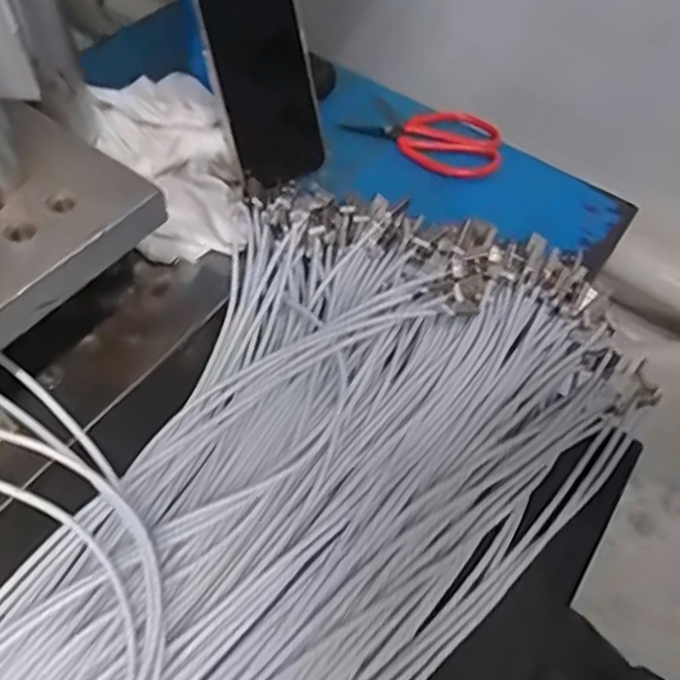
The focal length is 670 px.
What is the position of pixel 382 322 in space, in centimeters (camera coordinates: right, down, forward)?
(2.4, -1.1, 38.2)

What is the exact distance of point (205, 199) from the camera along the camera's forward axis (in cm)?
45.8

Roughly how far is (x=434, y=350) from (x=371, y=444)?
0.071 metres

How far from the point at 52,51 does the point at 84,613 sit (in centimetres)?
29.7

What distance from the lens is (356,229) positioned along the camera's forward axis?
0.449 meters

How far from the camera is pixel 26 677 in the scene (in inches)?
11.91

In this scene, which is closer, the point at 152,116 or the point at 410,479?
the point at 410,479

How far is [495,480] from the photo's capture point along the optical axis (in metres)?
0.365

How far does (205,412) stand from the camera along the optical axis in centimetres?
37.9

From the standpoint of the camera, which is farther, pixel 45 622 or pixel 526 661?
pixel 526 661

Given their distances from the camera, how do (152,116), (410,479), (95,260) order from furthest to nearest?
(152,116) → (410,479) → (95,260)

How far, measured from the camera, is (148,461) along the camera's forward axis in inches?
14.28

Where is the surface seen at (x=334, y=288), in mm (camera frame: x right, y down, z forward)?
(-3, -33, 420)

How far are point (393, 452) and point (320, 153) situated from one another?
0.851 ft

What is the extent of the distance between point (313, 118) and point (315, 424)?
25.0 centimetres

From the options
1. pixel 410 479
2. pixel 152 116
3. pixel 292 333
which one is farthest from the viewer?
pixel 152 116

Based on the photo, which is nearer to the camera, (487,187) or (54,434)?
(54,434)

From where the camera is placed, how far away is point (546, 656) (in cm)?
49.6

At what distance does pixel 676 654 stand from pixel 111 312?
819mm

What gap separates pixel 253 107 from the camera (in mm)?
522

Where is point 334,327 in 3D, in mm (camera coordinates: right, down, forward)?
(-4, -8, 386)

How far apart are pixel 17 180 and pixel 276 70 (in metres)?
0.233

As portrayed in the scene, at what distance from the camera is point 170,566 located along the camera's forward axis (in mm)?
320
